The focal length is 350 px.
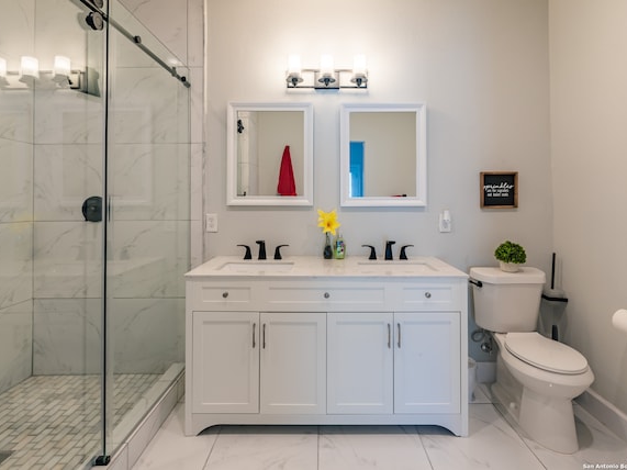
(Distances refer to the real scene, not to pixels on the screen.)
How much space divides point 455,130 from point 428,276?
1.07 meters

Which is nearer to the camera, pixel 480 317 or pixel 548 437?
pixel 548 437

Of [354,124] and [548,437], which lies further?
[354,124]

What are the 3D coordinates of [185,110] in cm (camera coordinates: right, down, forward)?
(-81, -79, 221)

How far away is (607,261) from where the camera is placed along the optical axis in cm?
175

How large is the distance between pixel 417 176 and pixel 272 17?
54.0 inches

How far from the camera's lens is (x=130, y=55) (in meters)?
1.74

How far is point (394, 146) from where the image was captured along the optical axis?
217cm

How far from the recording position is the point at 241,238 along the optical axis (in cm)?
225

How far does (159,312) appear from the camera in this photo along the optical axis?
2077 mm

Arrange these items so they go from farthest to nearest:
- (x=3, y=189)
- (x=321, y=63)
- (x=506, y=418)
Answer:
(x=321, y=63) → (x=506, y=418) → (x=3, y=189)

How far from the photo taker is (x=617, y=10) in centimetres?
168

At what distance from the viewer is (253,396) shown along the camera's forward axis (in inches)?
68.1

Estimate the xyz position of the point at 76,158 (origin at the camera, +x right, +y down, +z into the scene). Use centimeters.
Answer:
(-106, -34, 159)

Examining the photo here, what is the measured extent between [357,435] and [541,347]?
1.03 metres

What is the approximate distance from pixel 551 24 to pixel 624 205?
1293mm

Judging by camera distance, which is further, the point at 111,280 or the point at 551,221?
the point at 551,221

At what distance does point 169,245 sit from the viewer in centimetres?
212

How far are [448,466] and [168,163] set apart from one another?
214cm

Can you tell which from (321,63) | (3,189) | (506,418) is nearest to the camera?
(3,189)

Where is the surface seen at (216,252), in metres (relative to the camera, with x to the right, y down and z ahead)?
(-0.62, 0.11, 2.26)

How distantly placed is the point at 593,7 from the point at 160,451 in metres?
3.19

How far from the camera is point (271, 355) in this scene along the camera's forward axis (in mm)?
1722
